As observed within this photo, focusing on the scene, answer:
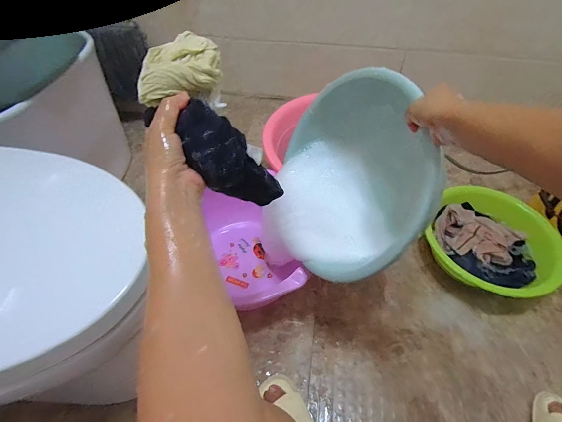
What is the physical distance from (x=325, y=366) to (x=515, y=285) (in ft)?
1.639

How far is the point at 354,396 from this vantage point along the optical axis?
0.677 m

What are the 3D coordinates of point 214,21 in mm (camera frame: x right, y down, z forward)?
(-240, -676, 1119)

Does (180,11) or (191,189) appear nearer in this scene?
(191,189)

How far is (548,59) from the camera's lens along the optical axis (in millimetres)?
1055

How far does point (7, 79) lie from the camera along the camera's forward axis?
0.633 meters

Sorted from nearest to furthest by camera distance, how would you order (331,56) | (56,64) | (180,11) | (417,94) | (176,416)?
(176,416), (417,94), (56,64), (180,11), (331,56)

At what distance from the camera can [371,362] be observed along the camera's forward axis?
71.2cm

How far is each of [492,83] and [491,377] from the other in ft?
3.373

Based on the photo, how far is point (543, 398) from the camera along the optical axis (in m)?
0.650

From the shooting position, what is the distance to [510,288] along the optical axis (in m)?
0.726

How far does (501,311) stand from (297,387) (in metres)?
0.545

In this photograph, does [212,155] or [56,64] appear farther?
[56,64]

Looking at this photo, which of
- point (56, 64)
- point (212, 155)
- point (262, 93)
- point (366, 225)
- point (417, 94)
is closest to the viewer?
point (212, 155)

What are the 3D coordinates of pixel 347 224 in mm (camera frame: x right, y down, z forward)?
(134, 26, 631)

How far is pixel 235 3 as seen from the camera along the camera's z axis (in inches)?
42.65

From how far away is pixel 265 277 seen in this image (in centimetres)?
83.2

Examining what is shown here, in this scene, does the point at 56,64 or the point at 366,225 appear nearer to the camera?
the point at 366,225

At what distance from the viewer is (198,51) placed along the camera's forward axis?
0.348 metres

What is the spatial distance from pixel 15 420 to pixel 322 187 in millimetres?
782

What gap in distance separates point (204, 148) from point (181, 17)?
3.170 feet

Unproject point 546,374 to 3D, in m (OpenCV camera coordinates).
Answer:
(0.587, 0.361, 0.689)

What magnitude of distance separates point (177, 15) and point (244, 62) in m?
0.289
